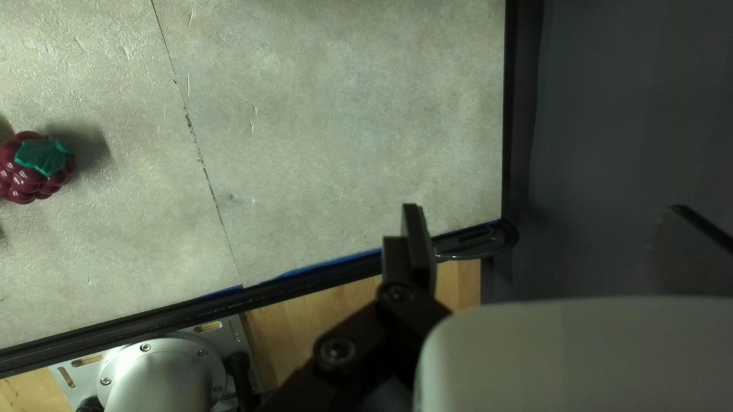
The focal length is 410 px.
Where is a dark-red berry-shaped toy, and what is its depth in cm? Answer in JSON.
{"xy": [36, 156], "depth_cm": 29.4}
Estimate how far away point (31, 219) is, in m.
0.349
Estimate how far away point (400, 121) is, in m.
0.407
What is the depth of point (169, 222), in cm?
38.3
